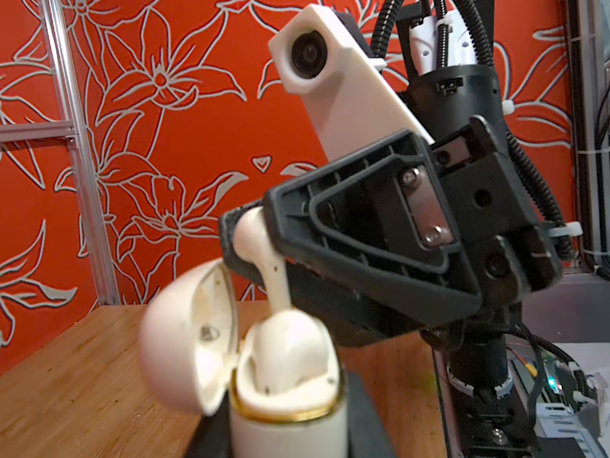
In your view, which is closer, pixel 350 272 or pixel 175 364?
pixel 175 364

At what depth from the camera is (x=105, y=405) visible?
0.567 m

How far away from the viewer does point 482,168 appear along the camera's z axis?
145mm

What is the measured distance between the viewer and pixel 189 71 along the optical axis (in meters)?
0.790

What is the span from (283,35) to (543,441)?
432 millimetres

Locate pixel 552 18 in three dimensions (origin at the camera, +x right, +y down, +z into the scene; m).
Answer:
(0.417, -0.334, 0.641)

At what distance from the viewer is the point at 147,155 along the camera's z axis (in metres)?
0.864

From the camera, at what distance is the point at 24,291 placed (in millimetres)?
764

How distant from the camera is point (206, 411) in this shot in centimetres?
7.3

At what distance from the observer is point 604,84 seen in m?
0.630

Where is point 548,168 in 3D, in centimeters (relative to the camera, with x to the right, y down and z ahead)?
(42.9, -10.5, 70.8)

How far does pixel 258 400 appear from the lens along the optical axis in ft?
0.235

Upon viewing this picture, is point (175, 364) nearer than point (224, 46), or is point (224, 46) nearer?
point (175, 364)

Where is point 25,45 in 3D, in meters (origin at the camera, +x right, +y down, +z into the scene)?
(-0.593, -0.363, 0.753)

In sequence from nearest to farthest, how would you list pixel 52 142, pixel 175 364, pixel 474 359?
pixel 175 364 → pixel 474 359 → pixel 52 142

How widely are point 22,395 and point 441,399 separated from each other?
1.988ft

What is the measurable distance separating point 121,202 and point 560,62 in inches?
36.70

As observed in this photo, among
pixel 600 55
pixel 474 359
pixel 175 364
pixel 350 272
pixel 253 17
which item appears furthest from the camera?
pixel 253 17

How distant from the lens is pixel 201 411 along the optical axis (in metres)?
0.073

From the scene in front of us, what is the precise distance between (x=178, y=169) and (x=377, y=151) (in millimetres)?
789

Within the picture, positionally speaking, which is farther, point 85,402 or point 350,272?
point 85,402

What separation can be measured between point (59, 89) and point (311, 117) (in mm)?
893
